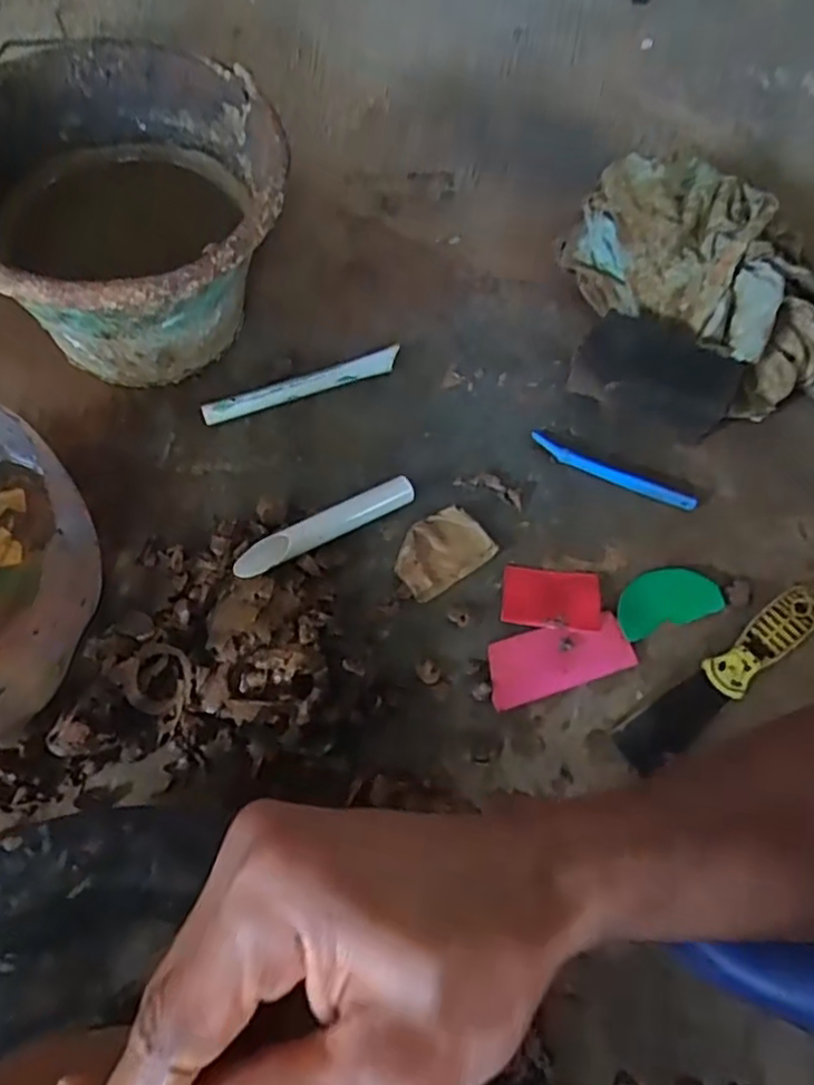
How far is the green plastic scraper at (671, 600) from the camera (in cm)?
55.2
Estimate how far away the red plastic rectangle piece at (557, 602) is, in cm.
55.2
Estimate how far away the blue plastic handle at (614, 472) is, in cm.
59.7
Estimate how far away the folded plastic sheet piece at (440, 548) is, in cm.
56.3
